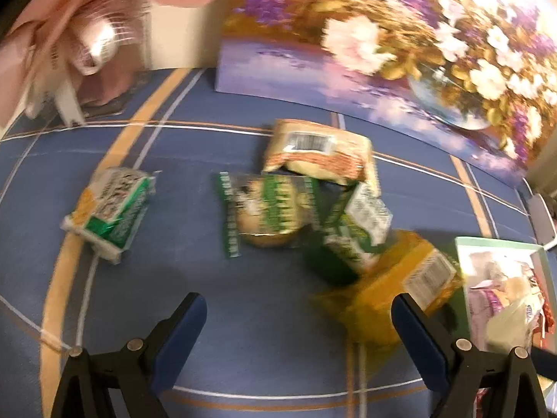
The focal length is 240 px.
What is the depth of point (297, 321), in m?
0.143
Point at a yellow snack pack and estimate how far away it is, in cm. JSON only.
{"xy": [314, 150], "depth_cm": 17.8}
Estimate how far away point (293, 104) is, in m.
0.260
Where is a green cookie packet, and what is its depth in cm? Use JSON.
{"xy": [350, 242], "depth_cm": 14.2}
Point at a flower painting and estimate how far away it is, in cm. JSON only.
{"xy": [455, 58], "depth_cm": 18.8}
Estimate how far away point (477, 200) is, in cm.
26.4
